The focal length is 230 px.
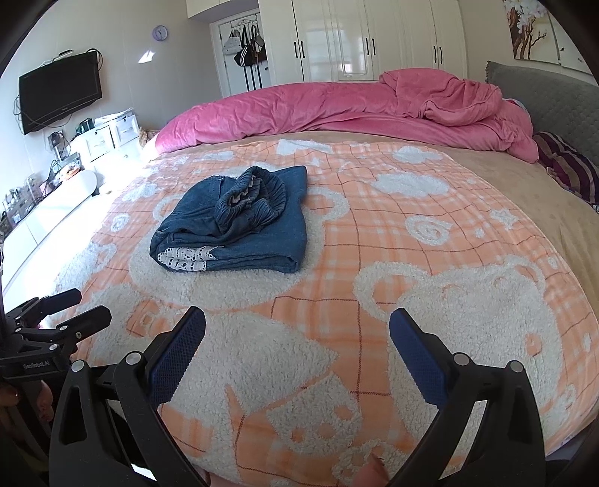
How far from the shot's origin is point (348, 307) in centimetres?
18.8

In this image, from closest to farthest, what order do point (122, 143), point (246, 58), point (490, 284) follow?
point (490, 284) < point (122, 143) < point (246, 58)

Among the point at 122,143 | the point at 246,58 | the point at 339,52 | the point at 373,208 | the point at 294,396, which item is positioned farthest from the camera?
the point at 246,58

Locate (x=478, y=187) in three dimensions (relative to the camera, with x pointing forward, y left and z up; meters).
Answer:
(0.339, -0.360, 0.117)

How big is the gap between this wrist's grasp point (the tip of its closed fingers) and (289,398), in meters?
0.070

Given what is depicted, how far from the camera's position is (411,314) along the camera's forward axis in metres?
0.170

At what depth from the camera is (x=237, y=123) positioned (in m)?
0.789

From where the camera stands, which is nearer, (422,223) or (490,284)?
(490,284)

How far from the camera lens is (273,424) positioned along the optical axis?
121 millimetres

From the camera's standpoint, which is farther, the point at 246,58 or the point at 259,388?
the point at 246,58

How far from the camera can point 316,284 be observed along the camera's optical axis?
21.7 cm

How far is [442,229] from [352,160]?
262 mm

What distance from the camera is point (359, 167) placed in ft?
1.393

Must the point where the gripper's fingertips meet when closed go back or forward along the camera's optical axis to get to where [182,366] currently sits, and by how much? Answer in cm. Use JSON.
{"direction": "back", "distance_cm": 5.1}

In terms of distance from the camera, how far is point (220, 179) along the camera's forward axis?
32.6 centimetres

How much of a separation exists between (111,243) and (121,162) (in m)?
1.422

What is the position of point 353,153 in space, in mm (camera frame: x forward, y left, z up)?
(490, -131, 217)

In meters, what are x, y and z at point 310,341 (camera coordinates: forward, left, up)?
(0.169, -0.010, -0.074)

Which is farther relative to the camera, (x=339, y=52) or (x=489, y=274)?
(x=339, y=52)

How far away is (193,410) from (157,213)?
38.0cm

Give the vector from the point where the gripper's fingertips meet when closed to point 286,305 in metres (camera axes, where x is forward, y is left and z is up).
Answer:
(0.073, 0.011, -0.017)

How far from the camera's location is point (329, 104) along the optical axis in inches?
28.28

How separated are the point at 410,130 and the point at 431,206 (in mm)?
478

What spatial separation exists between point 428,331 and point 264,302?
0.147m

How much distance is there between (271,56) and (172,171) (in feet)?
7.974

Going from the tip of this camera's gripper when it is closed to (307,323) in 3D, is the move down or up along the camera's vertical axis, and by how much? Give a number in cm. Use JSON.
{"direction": "down", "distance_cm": 2.7}

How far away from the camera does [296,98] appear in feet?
2.453
